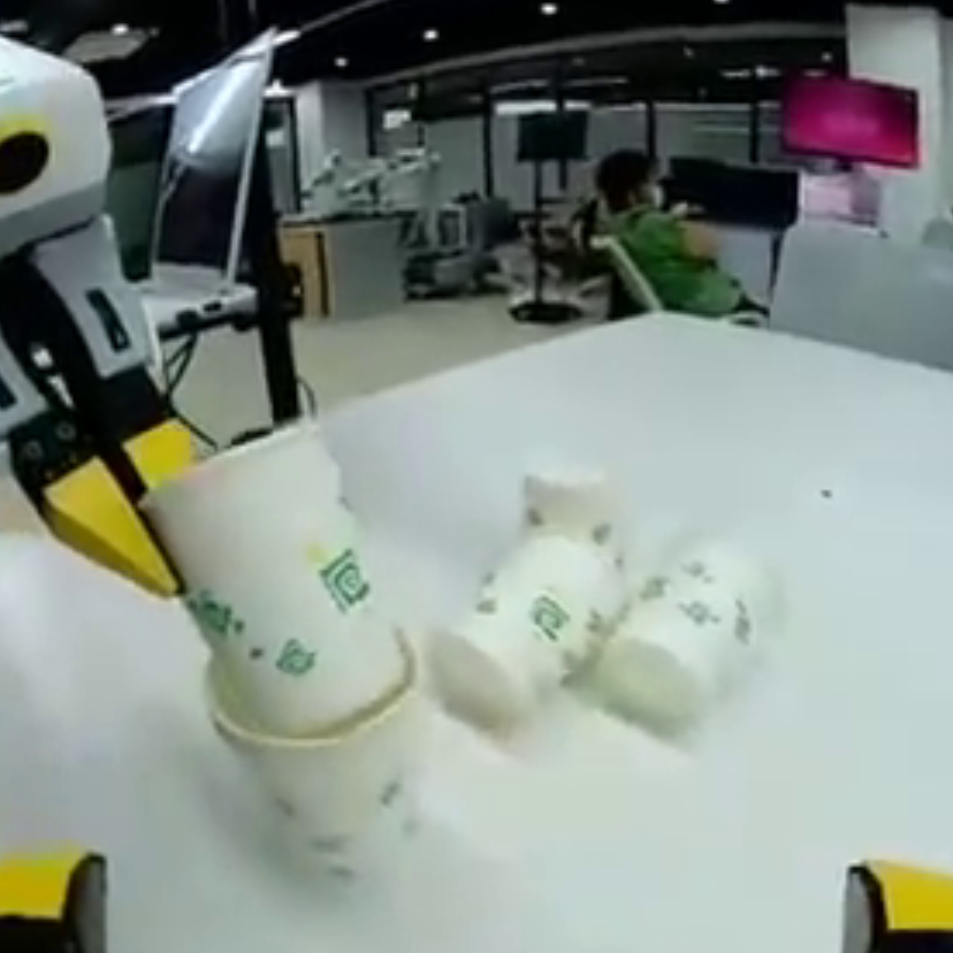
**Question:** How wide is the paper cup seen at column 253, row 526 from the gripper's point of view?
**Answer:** 5.4 cm

